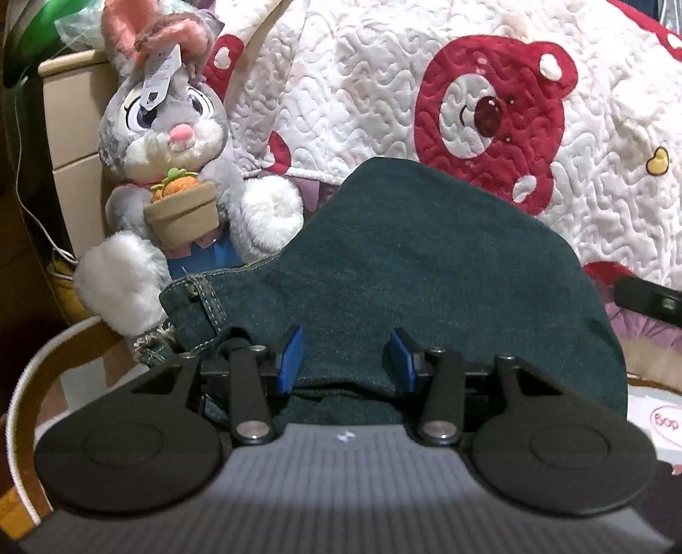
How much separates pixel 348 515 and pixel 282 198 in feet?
1.328

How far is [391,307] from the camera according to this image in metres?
0.152

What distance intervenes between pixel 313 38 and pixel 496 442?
48.4 cm

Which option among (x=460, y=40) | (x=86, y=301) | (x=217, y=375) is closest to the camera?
(x=217, y=375)

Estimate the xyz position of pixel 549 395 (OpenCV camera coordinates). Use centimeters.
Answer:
(5.7, 3.6, 7.0)

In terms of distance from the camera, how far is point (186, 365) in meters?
0.085

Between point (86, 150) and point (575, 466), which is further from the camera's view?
point (86, 150)

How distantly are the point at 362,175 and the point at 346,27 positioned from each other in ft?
1.037

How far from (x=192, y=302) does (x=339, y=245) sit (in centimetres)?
8.6

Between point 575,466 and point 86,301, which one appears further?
point 86,301

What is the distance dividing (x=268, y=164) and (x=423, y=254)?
338mm

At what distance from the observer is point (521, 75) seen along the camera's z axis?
29.9 cm

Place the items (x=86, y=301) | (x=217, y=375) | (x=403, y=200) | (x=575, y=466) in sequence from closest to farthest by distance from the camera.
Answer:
(x=575, y=466) → (x=217, y=375) → (x=403, y=200) → (x=86, y=301)

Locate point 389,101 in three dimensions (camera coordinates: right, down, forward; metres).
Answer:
(0.062, -0.225, 0.399)

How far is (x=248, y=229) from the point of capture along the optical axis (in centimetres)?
38.8

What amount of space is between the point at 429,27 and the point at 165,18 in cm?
35.5

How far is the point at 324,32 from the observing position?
37.1cm

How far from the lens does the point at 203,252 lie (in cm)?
40.5

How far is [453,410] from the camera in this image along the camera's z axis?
0.223 ft

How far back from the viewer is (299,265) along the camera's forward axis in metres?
0.173

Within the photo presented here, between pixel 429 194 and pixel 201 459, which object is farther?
pixel 429 194

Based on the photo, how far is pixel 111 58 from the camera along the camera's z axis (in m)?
0.303

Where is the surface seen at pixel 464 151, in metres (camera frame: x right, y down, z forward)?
(0.157, -0.148, 0.381)
